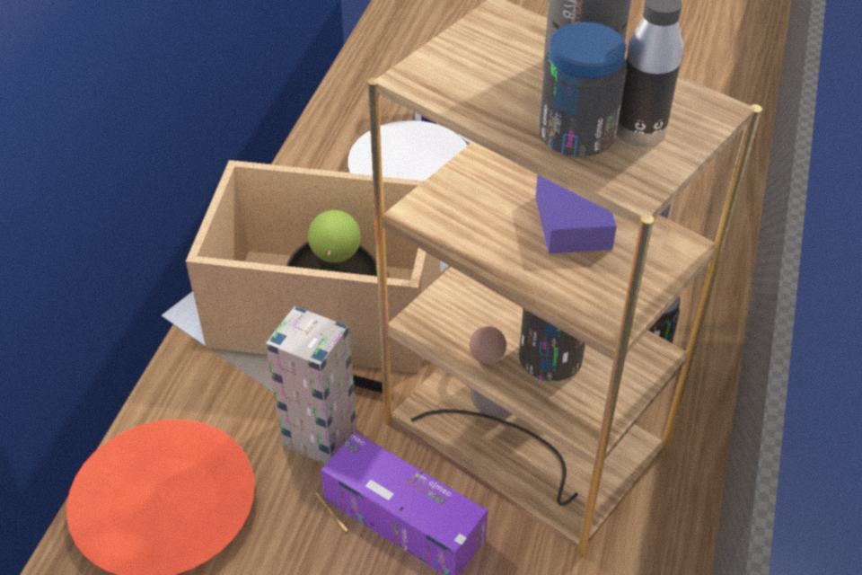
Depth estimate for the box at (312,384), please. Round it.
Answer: 1.3 m.
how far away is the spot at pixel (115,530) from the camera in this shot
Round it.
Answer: 1.3 m.
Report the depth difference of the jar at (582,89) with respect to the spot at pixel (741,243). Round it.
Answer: -0.8 m.
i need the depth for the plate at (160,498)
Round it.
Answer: 1.4 m.
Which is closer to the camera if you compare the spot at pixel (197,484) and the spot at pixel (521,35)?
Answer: The spot at pixel (521,35).
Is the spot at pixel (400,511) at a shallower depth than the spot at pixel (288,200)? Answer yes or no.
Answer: Yes.
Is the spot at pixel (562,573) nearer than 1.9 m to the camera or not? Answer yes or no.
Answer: Yes.
